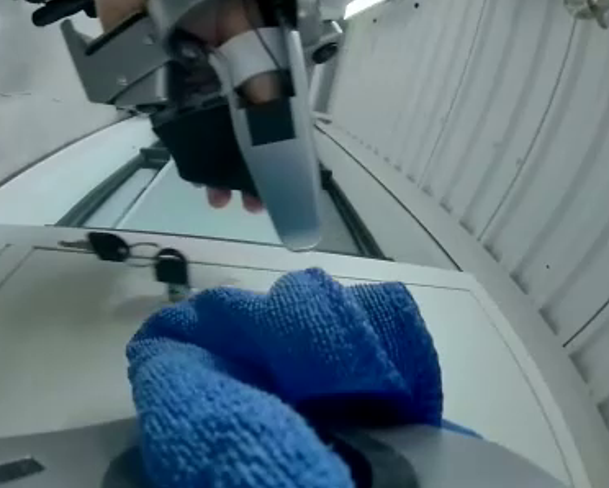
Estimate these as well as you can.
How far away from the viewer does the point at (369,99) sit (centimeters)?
about 282.7 cm

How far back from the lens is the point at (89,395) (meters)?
about 0.078 m

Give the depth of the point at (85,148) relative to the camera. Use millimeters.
about 1698 mm

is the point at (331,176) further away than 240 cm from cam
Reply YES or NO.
YES

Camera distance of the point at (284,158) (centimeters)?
about 10.5 cm

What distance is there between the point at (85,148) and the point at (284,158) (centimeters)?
about 266.8 cm

